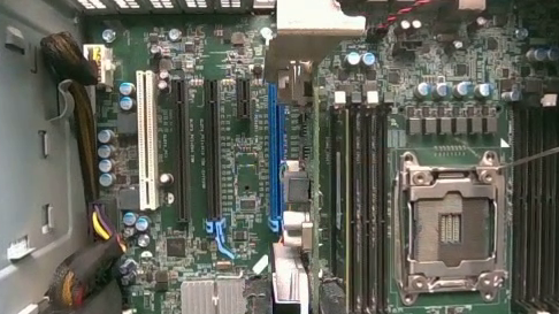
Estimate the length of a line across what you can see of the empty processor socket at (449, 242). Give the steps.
Real size ≈ 8.4 cm
Endpoints: (448, 166), (450, 292)
Size in the image = √((450 − 448)² + (292 − 166)²) = 126 px
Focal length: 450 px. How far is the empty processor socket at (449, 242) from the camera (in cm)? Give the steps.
Depth = focal length × real size / size in the image = 450 × 8.4 / 126 = 30.0 cm
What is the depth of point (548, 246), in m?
0.301
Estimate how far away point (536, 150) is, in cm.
30.1
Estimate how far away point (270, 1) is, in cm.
27.3
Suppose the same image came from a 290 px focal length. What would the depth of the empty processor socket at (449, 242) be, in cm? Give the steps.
Depth = focal length × real size / size in the image = 290 × 8.4 / 126 = 19.3 cm
